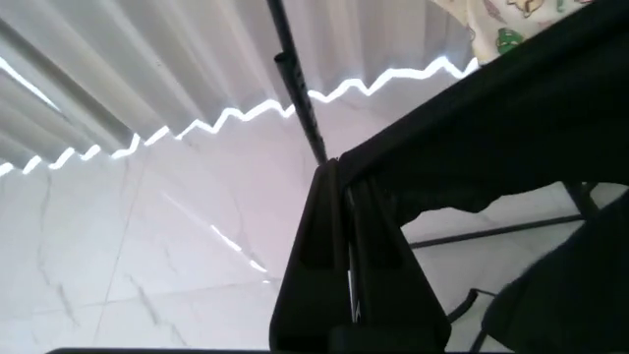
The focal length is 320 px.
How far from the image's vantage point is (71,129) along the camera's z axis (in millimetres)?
1394

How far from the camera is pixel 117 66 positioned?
1.181 m

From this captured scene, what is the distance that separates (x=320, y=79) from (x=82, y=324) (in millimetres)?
1300

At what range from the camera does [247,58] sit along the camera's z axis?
123.0 cm

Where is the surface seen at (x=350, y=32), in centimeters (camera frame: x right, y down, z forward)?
(14.3, -54.1, 118.5)

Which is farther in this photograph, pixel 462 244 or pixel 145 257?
pixel 145 257

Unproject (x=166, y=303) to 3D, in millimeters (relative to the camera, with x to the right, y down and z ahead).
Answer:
(-507, 436, 1112)

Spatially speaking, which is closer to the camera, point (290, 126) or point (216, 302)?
point (216, 302)

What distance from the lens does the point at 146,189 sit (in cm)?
135.8

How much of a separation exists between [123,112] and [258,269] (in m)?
0.905

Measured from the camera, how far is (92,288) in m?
1.199

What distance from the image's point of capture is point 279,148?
4.323 feet

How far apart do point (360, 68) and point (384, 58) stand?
10.5cm

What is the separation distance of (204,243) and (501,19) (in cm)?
110.3

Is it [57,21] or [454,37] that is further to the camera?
[454,37]

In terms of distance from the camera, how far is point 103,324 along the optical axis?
1125mm

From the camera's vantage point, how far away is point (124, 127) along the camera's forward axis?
1.483 m

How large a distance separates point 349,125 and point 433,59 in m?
0.445

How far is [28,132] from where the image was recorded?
1.376 meters

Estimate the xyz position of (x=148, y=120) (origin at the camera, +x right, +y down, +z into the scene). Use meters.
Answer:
(-0.727, -0.259, 1.423)

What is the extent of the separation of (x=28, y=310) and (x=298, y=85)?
1.427m
